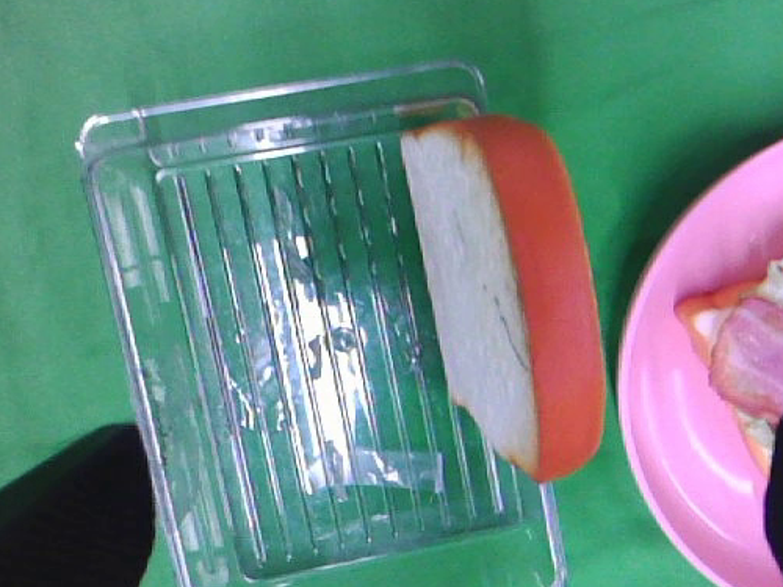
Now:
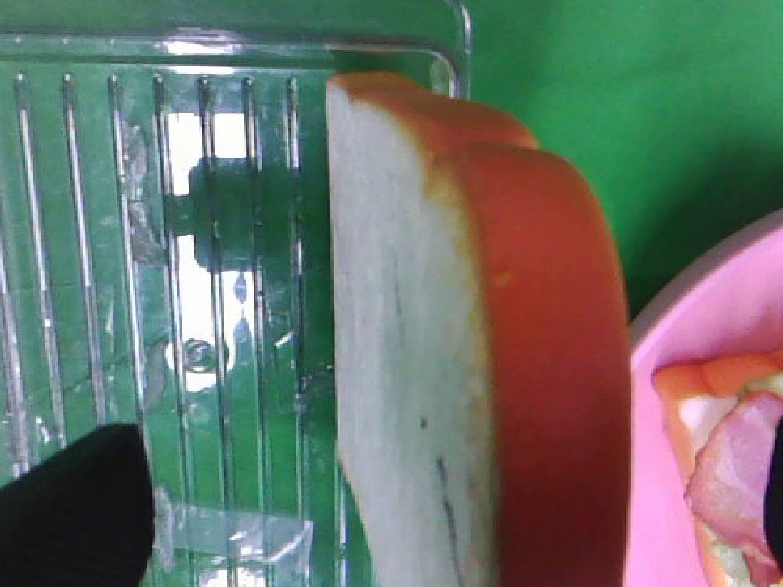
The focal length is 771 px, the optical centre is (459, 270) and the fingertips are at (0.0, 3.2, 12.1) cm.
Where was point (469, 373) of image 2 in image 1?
[495, 231]
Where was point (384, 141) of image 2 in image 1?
[437, 146]
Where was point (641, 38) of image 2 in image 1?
[610, 70]
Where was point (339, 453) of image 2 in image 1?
[450, 395]
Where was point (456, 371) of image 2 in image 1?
[490, 237]
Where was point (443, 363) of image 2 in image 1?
[485, 241]
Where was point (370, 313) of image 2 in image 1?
[451, 264]
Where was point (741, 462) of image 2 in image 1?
[747, 351]
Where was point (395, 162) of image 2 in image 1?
[444, 153]
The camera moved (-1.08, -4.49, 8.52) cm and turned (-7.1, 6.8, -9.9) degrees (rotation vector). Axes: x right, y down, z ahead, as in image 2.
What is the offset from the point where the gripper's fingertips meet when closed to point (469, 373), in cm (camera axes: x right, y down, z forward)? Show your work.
In image 1: (495, 231)
Lens distortion: small
With the camera's turn undone = (495, 231) rotated by (7.1, -6.8, 9.9) degrees = (418, 133)
Shift in y = 133 - 373 = -240 px
Pixels from centre = 133 - 270 = -137 px
Depth = (focal length * move down - pixels from centre * move ahead) / shift = (771 * (-4.49) - (-137) * 8.52) / (-240) = (-3461.79 - (-1167.24)) / (-240) = -2294.55 / (-240) = 9.6 cm
Right of the camera = (x - centre x) * depth / focal length = (469 - 459) * 9.6 / 771 = 0.1 cm
Down from the camera = (y - centre y) * depth / focal length = (373 - 270) * 9.6 / 771 = 1.3 cm
Offset = (right, down, depth) - fingertips = (0.1, 1.3, 9.6) - (0.0, 3.2, 12.1) = (0.1, -1.9, -2.5) cm
Between the fingers? no
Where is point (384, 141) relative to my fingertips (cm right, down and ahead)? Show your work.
In image 1: (437, 146)
Lens distortion: small
With the camera's turn undone = (437, 146) rotated by (7.1, -6.8, 9.9) degrees = (374, 34)
Shift in y = 34 - 141 = -107 px
Pixels from centre = 34 - 270 = -236 px
Depth = (focal length * move down - pixels from centre * move ahead) / shift = (771 * (-4.49) - (-236) * 8.52) / (-107) = (-3461.79 - (-2010.72)) / (-107) = -1451.07 / (-107) = 13.6 cm
Right of the camera = (x - centre x) * depth / focal length = (384 - 459) * 13.6 / 771 = -1.3 cm
Down from the camera = (y - centre y) * depth / focal length = (141 - 270) * 13.6 / 771 = -2.3 cm
Offset = (right, down, depth) - fingertips = (-1.3, -2.3, 13.6) - (0.0, 3.2, 12.1) = (-1.3, -5.5, 1.5) cm
Between the fingers? no
